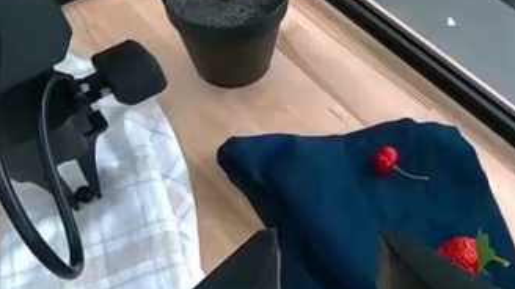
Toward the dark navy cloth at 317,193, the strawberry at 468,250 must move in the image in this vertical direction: up.
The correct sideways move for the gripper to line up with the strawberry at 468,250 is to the right.
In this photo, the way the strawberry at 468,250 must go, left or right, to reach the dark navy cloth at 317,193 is left.
